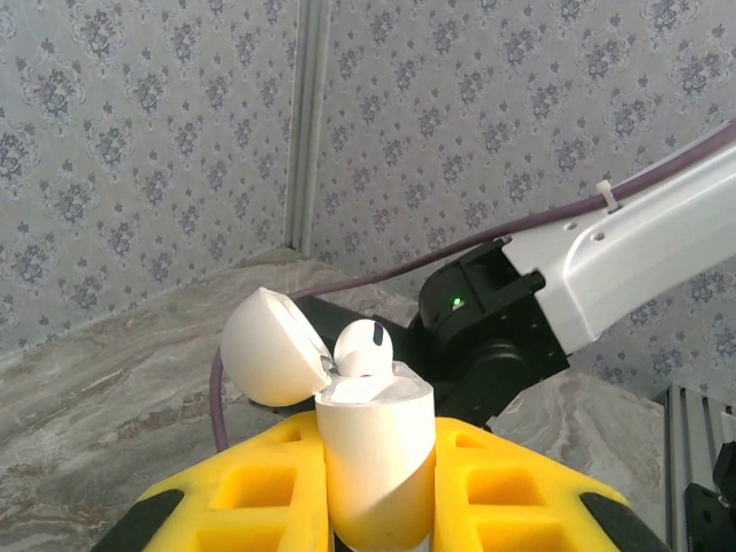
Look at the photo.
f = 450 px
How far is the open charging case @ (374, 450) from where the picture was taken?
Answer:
72 mm
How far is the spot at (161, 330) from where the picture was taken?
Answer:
620 mm
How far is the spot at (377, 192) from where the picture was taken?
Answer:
850 mm
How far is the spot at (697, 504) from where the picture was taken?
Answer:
480 mm
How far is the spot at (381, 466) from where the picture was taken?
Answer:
72 mm
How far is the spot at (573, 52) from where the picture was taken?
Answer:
623 mm
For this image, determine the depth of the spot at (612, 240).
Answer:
222 mm
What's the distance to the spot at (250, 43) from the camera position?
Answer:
711 mm
